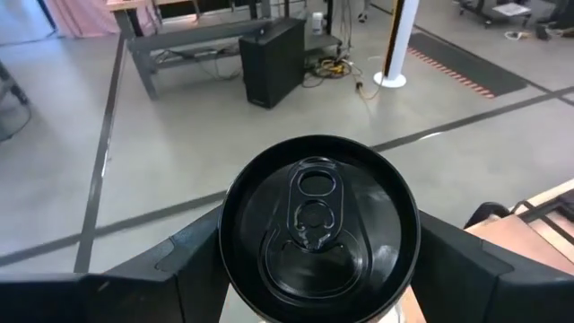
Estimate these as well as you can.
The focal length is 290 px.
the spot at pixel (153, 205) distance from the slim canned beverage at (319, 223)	1.92 m.
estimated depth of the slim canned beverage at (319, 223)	0.08 m.
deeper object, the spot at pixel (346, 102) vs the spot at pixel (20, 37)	The spot at pixel (20, 37).
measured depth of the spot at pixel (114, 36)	3.77 m.
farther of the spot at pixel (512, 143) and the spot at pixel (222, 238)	The spot at pixel (512, 143).
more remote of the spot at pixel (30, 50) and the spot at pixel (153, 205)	The spot at pixel (30, 50).
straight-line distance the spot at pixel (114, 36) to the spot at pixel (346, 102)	3.28 m.
